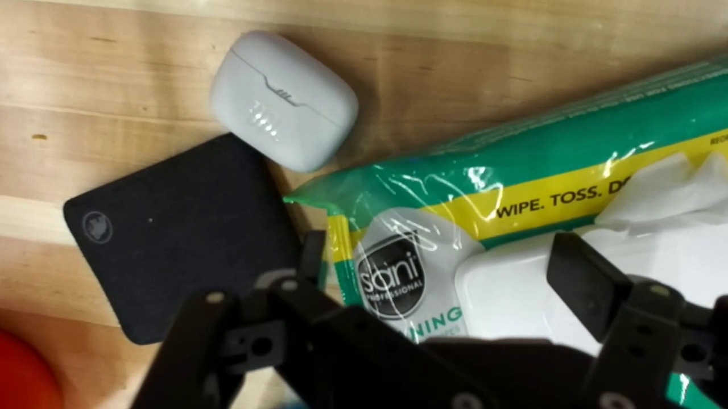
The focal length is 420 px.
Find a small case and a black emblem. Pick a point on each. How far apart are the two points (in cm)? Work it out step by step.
Small case: at (284, 103), depth ~ 17.7 cm
Black emblem: at (392, 276), depth ~ 16.1 cm
Difference across the image ~ 8.4 cm
Depth difference = 17.7 - 16.1 = 1.6 cm
Total distance = sqrt(difference across the image**2 + depth difference**2) = sqrt(8.4**2 + 1.6**2) = 8.6 cm
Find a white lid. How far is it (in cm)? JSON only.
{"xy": [506, 284], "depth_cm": 15.6}
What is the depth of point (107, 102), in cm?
21.6
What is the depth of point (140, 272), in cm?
22.4
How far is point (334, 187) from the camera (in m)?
0.173
